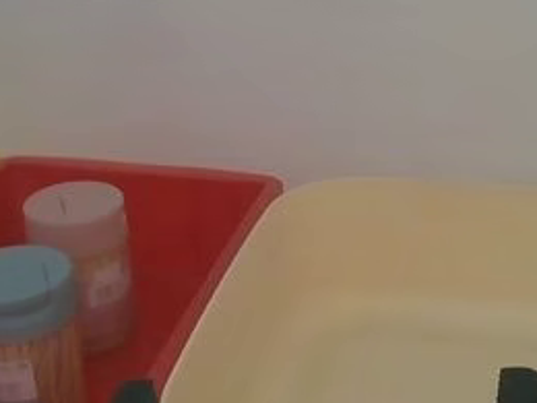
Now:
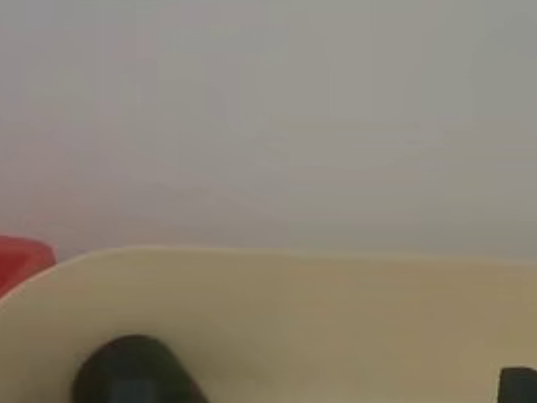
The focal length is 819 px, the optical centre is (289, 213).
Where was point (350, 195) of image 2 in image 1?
[486, 165]
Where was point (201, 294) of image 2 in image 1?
[400, 215]
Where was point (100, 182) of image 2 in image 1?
[280, 150]
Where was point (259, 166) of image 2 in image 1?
[416, 140]
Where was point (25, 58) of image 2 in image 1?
[239, 45]
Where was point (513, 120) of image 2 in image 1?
out of view
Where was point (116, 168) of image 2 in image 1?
[296, 138]
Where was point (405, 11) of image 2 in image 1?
out of view
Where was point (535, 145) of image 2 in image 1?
out of view
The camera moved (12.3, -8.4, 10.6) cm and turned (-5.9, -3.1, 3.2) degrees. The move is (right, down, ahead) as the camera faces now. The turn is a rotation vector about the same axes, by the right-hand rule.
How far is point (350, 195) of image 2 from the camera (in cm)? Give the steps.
In image 1: (486, 165)
Lens distortion: small
With the camera's turn undone = (486, 165) rotated by (5.9, 3.1, -3.2) degrees = (531, 66)
Shift in x = 531 − 350 = 181 px
Pixels from centre = 531 − 289 = 242 px
Depth = (focal length × move right − pixels from centre × move ahead) / shift = (819 × 12.3 − 242 × 10.6) / 181 = (10073.7 − 2565.2) / 181 = 7508.5 / 181 = 41.5 cm
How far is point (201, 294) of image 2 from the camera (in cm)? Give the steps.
In image 1: (400, 215)
Lens distortion: small
With the camera's turn undone = (400, 215) rotated by (5.9, 3.1, -3.2) degrees = (444, 122)
Shift in x = 444 − 201 = 243 px
Pixels from centre = 444 − 289 = 155 px
Depth = (focal length × move right − pixels from centre × move ahead) / shift = (819 × 12.3 − 155 × 10.6) / 243 = (10073.7 − 1643) / 243 = 8430.7 / 243 = 34.7 cm
